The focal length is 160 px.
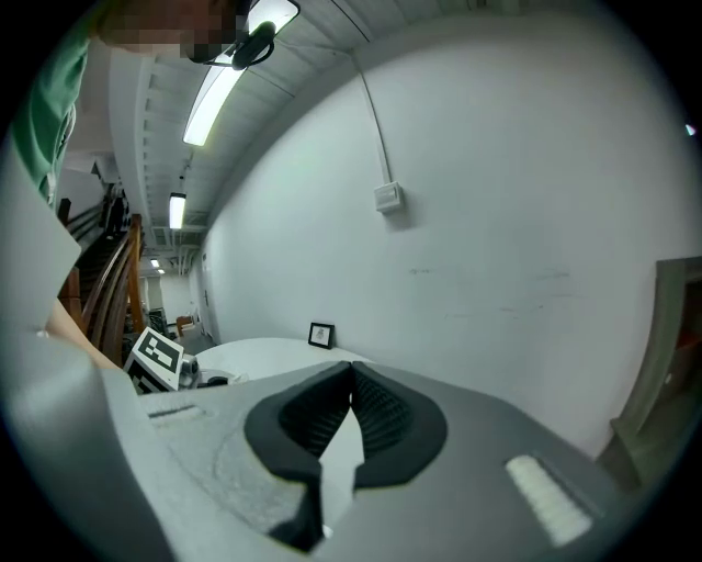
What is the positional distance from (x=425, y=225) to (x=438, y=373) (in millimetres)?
511

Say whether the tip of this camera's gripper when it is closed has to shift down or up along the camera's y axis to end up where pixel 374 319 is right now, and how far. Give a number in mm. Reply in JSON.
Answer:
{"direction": "down", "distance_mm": 107}

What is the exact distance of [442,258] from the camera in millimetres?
485

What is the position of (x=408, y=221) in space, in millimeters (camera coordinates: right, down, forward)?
(190, -199, 537)

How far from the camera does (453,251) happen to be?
0.464m

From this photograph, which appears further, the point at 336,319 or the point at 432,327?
the point at 336,319

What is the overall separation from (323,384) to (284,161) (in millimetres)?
1285

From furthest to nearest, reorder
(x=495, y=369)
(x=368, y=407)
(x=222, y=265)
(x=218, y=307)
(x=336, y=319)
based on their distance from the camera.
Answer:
(x=218, y=307) → (x=222, y=265) → (x=336, y=319) → (x=495, y=369) → (x=368, y=407)

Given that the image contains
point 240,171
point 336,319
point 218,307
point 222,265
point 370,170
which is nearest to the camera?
point 370,170

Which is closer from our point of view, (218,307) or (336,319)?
(336,319)

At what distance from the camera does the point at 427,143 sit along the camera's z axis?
1.532ft

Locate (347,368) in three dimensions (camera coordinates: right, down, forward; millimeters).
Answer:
(-4, 58, 100)

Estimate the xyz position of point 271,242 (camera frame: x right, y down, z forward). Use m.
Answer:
(-0.547, -0.248, 1.029)

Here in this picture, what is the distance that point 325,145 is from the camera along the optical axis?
0.727 meters

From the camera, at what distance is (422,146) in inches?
18.79

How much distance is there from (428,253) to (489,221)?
216mm

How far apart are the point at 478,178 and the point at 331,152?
669mm

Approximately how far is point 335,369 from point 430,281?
492 millimetres

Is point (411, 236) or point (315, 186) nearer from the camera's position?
point (411, 236)

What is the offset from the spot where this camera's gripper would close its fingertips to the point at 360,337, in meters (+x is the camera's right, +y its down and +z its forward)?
(0.037, 0.193, 0.566)

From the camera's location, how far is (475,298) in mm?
433

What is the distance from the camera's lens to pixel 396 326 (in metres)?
0.582

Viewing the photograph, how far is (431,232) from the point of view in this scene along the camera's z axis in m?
0.497

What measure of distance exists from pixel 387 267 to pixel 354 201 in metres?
0.310

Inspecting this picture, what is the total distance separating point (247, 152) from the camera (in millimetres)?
1361

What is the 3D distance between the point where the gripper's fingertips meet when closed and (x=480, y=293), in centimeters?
50.2

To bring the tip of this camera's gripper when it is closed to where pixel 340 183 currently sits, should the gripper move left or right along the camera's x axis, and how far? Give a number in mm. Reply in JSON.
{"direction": "left", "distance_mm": 50}
